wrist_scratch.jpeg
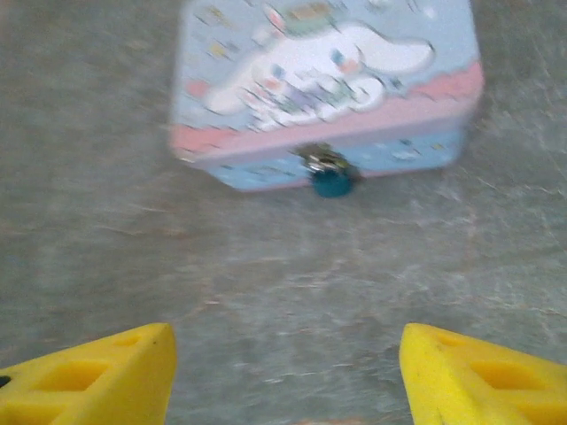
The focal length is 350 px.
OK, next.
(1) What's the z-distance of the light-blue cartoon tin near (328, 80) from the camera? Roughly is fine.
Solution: 19 centimeters.
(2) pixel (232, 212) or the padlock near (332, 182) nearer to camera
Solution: The padlock near (332, 182).
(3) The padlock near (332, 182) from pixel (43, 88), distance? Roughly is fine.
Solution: 39 centimeters.
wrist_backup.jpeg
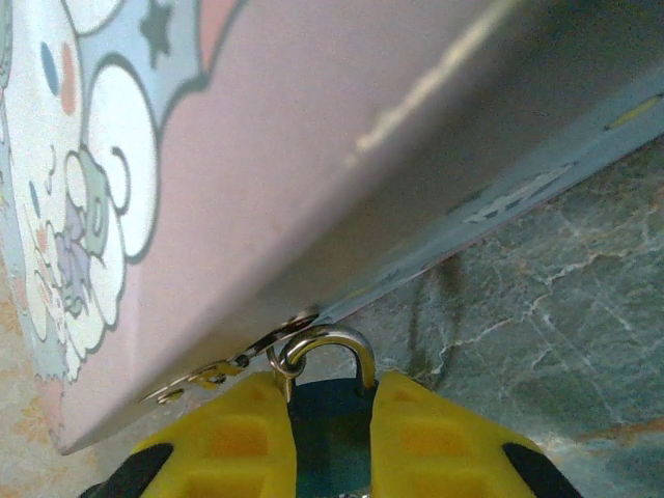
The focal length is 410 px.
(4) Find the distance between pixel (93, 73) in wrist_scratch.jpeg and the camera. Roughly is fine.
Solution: 39 centimeters.
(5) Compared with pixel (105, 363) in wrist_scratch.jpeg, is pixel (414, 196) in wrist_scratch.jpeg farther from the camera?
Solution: Yes.
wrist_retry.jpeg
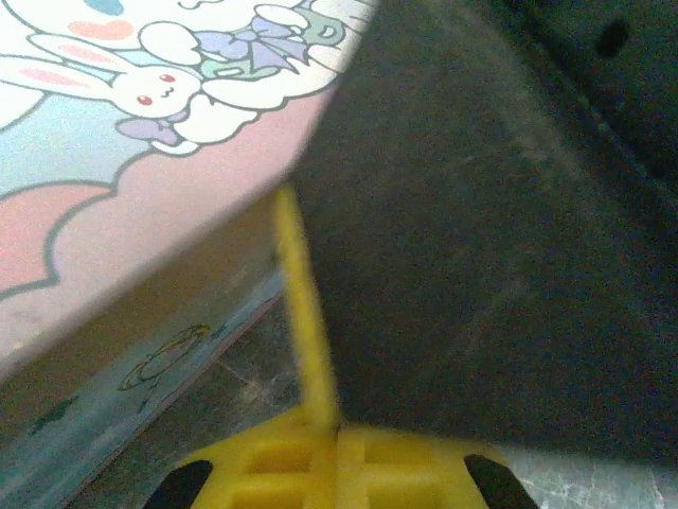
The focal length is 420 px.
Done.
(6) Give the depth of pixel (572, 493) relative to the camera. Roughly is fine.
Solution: 13 centimeters.
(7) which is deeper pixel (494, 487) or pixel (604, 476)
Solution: Pixel (604, 476).
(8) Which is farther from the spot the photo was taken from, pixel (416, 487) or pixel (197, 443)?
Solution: Pixel (197, 443).
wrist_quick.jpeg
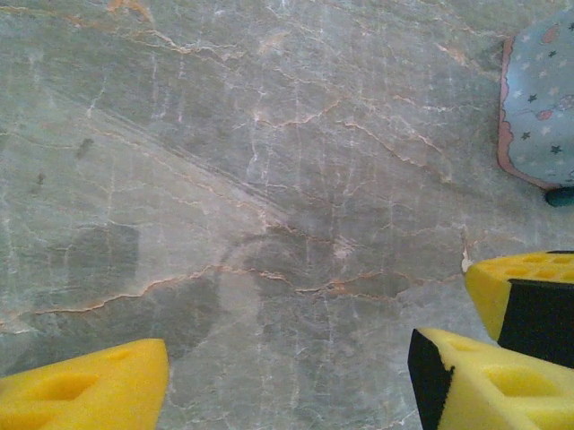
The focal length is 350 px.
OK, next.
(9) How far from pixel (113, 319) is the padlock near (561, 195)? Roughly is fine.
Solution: 36 centimeters.
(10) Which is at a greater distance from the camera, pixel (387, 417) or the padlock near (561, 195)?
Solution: The padlock near (561, 195).
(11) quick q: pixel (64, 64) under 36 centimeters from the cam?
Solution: Yes.
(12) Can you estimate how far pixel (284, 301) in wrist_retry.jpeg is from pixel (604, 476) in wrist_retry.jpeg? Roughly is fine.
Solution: 12 centimeters.
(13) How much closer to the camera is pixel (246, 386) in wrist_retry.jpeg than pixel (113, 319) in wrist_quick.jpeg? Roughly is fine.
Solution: 4 centimeters.
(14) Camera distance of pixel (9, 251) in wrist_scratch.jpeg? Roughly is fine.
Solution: 36 centimeters.
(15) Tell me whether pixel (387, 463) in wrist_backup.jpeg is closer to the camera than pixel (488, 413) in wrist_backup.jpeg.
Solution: Yes.
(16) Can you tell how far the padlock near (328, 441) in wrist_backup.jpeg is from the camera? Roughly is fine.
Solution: 6 centimeters.
